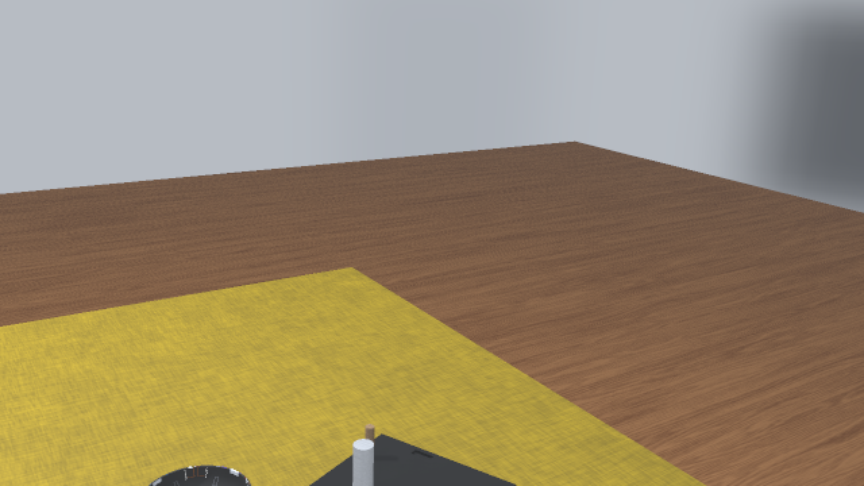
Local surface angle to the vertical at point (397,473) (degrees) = 90
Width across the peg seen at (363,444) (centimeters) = 1.8
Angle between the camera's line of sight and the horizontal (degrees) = 17
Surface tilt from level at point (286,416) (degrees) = 0
